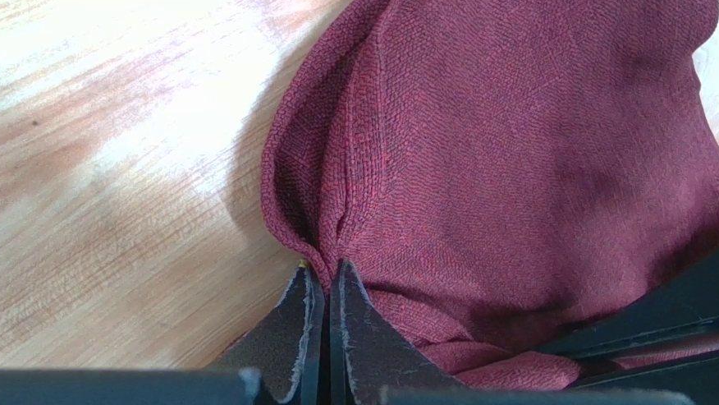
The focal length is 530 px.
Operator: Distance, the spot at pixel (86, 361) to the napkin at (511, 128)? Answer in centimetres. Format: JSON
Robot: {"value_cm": 14.1}
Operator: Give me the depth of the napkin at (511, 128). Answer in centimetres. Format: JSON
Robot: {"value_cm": 17.6}
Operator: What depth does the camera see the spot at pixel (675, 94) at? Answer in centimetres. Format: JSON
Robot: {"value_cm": 20.7}
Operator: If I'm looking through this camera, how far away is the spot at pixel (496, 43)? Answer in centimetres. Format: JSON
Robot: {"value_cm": 16.3}
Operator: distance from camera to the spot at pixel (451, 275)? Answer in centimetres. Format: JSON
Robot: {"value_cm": 17.6}
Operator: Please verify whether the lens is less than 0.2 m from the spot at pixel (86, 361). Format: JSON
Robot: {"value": true}
